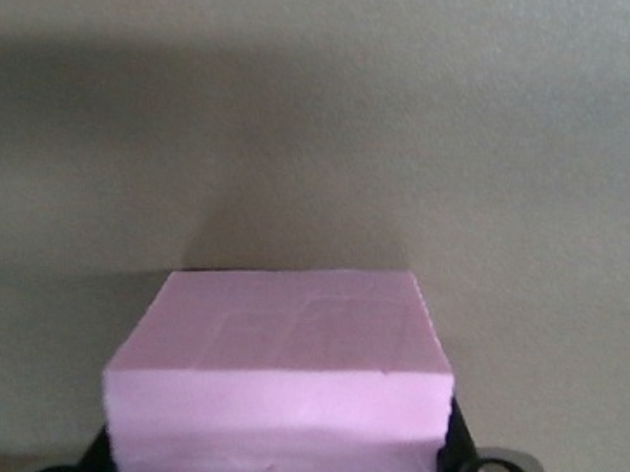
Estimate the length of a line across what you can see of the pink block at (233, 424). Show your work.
Actual span ~ 6.0 cm
Edge pixels: (109, 424), (445, 424)
Span in pixels = 445 - 109 = 336 px
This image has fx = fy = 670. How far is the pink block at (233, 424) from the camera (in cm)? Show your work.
Depth = focal length * actual span / span in pixels = 670 * 6.0 / 336 = 12.0 cm
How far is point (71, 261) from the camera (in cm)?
17.5
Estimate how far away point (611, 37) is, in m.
0.161
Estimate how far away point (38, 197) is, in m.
0.171
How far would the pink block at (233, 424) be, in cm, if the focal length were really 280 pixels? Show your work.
Depth = focal length * actual span / span in pixels = 280 * 6.0 / 336 = 5.0 cm
